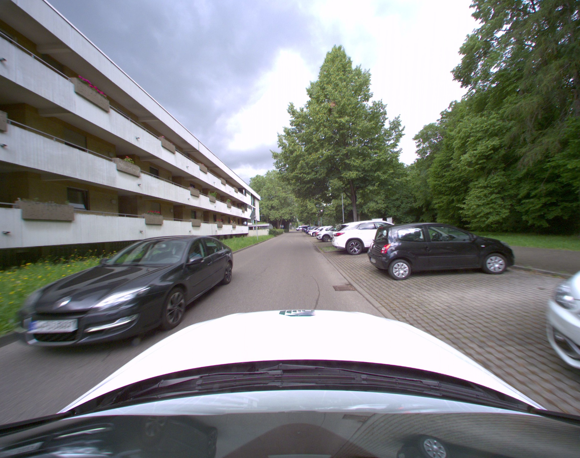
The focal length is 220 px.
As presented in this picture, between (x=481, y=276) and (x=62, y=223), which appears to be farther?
(x=62, y=223)

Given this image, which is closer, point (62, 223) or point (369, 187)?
point (62, 223)

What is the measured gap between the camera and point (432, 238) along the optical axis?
273 inches

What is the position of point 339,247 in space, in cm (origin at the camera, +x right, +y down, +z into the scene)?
(234, 98, 1116)

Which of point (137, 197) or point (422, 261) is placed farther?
point (137, 197)

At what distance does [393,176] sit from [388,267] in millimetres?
10416

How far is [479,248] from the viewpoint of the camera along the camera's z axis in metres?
5.57

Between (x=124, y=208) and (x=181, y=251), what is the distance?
1217cm

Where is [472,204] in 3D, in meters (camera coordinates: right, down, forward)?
(13.24, -1.70, 16.11)

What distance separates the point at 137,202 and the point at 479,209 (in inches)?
949

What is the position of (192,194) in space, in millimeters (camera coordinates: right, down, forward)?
(-8968, -2922, 19240)

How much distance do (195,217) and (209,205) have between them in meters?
1.98

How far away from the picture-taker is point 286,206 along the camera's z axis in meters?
72.6

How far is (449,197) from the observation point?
24.1m

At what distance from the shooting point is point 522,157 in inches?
510

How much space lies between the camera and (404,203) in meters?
40.8

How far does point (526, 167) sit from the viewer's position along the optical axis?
12469 millimetres

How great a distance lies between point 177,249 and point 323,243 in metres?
14.6

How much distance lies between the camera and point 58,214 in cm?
826

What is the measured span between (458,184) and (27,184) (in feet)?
112

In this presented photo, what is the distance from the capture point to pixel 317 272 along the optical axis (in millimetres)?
7633

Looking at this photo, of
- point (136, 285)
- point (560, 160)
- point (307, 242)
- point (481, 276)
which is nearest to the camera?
point (136, 285)

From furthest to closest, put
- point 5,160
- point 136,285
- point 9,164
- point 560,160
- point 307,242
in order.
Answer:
point 307,242 → point 560,160 → point 9,164 → point 5,160 → point 136,285
